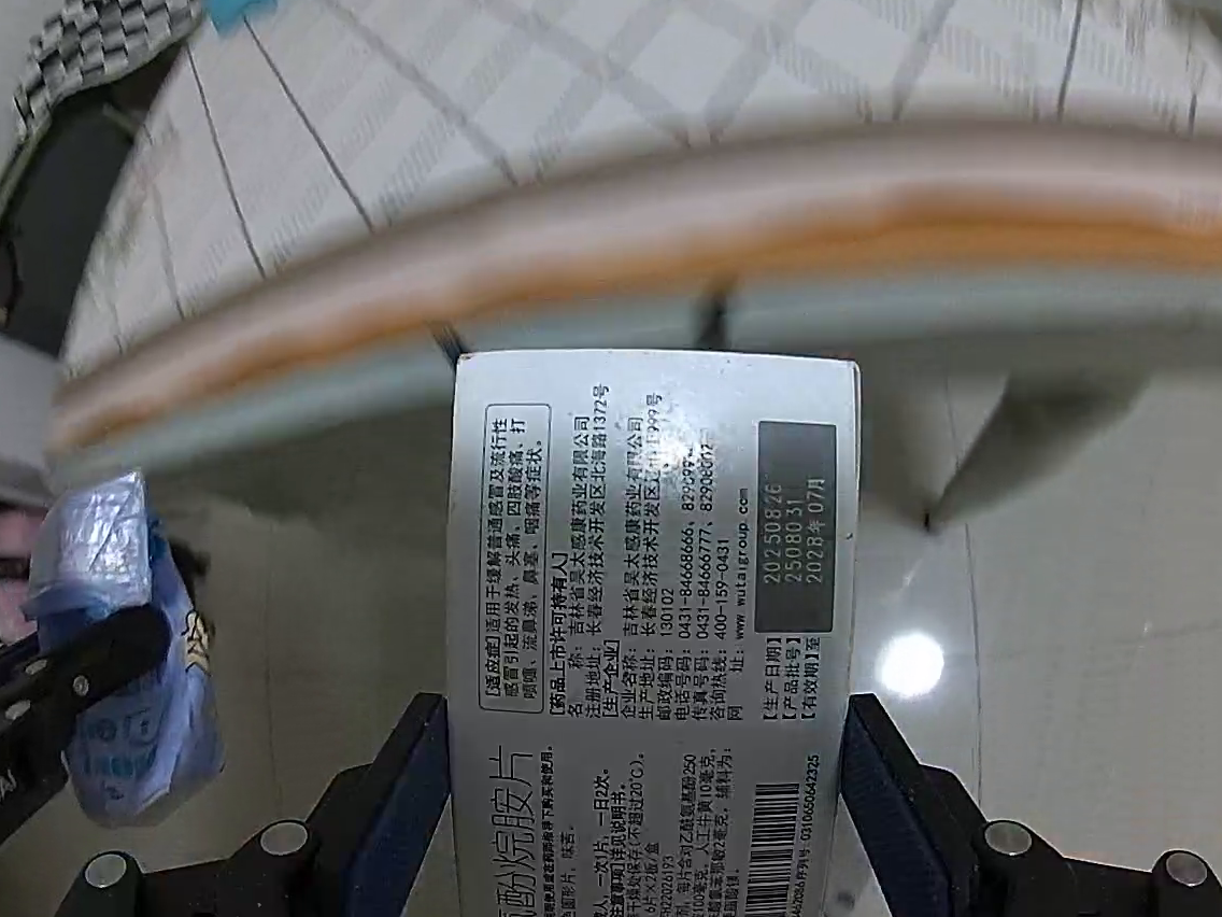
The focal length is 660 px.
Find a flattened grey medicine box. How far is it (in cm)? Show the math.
Position in the image: (649, 662)
Edges: (446, 700), (847, 710)
Apparent size = √((847 − 446)² + (710 − 700)²) = 401 px
True size ≈ 6.4 cm
Depth = focal length × true size ÷ apparent size = 660 × 6.4 ÷ 401 = 10.5 cm
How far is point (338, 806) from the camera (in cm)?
7.7
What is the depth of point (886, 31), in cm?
18.8
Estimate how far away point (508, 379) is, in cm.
10.0
